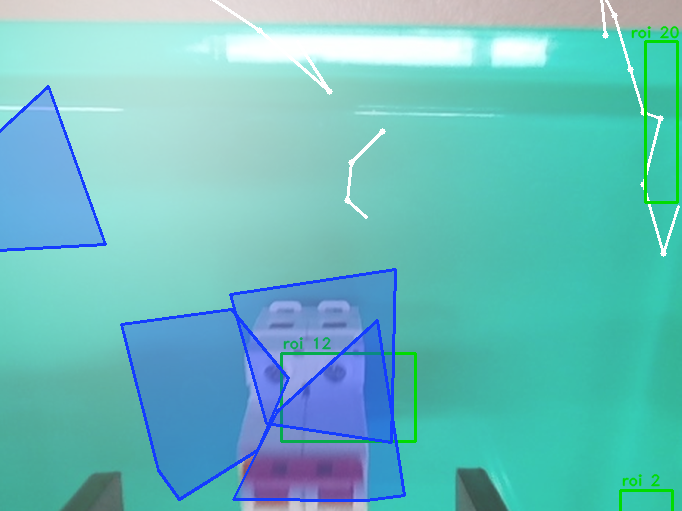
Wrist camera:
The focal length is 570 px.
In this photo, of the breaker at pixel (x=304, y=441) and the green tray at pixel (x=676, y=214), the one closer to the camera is the breaker.
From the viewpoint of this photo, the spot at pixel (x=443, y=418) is 8.8 in away.
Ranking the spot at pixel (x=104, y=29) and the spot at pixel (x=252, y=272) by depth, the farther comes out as the spot at pixel (x=252, y=272).
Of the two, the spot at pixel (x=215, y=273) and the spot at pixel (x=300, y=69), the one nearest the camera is the spot at pixel (x=300, y=69).
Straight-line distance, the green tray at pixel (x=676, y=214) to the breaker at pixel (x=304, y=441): 5.9 in.
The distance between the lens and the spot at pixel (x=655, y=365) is 8.4 in.
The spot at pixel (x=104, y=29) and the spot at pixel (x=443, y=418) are 7.0 in apart.
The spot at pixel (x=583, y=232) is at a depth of 8.0 in.
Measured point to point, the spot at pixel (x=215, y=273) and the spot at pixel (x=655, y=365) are 6.6 in apart.
